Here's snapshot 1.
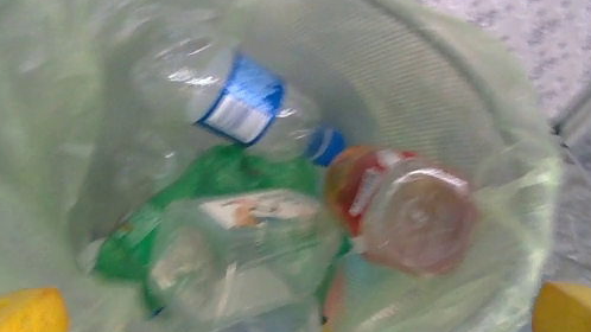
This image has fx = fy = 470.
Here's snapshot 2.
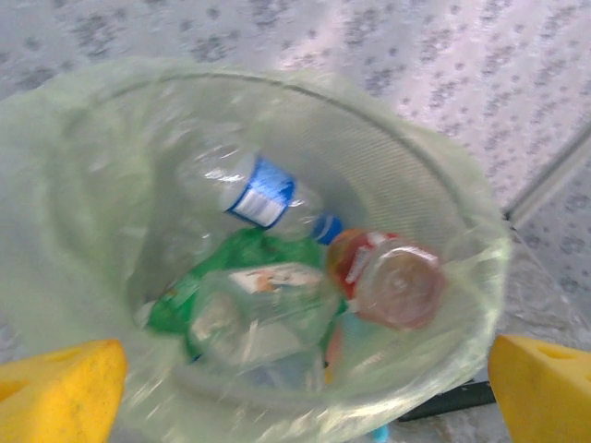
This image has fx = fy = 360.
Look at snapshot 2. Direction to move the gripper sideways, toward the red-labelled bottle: right.
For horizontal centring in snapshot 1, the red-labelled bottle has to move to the left.
